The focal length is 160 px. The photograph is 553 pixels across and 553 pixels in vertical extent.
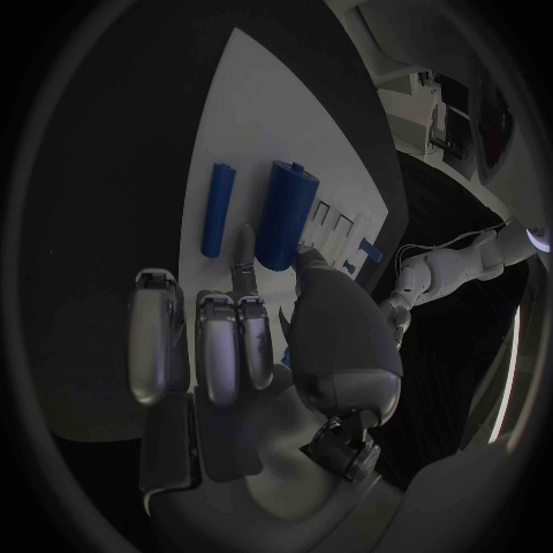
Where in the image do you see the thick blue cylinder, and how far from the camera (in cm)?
[281,213], 10.3 cm

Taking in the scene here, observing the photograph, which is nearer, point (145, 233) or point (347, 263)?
point (145, 233)

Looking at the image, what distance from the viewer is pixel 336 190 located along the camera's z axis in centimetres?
16.3

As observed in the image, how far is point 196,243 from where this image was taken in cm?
10.7

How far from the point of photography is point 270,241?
4.53 inches

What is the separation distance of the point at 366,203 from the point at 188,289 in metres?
0.27

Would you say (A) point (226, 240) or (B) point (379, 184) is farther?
(B) point (379, 184)

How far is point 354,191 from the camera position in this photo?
183 mm

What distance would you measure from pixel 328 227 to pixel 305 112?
0.10 m

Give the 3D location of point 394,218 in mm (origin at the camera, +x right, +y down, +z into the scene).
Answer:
(350, -133, 355)

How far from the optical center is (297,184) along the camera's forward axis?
92mm

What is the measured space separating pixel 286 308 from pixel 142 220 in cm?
17.9

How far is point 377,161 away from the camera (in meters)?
0.18

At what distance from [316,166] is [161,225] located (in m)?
0.14

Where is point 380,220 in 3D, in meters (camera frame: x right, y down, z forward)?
(0.240, -0.099, 0.288)

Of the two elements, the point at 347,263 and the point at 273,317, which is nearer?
the point at 273,317

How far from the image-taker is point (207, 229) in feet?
0.31

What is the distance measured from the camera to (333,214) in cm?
15.9
